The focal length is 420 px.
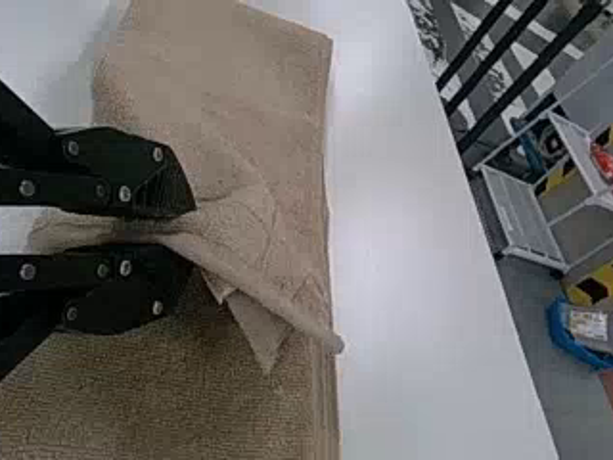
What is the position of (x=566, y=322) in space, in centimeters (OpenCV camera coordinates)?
(108.3, 38.8, 165.1)

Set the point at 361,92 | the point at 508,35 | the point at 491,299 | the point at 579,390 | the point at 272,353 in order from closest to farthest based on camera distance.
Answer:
the point at 272,353 < the point at 491,299 < the point at 361,92 < the point at 579,390 < the point at 508,35

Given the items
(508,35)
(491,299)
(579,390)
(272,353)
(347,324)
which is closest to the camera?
(272,353)

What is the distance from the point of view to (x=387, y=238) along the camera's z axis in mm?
341

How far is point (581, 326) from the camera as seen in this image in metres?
1.626

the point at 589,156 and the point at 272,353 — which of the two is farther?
the point at 589,156

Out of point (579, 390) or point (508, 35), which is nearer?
point (579, 390)

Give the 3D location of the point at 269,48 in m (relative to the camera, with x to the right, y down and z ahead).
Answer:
(-0.034, -0.170, 0.392)

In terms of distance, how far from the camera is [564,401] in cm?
148.0

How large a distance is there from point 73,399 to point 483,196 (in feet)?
7.000

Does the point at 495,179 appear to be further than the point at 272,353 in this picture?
Yes

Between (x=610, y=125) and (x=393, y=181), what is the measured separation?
2.134m

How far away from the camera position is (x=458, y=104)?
7.686 ft

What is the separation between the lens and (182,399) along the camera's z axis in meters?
0.206

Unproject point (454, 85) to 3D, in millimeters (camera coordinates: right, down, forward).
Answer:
(1003, -977, 2727)

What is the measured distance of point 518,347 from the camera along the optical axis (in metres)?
0.332

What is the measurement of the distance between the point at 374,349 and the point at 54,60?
297 millimetres

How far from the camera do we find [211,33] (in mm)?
374

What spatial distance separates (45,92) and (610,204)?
1829mm

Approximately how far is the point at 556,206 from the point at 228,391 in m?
2.306

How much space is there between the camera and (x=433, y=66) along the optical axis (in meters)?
2.835

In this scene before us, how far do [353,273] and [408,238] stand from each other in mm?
77

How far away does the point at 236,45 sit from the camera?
37.8 cm
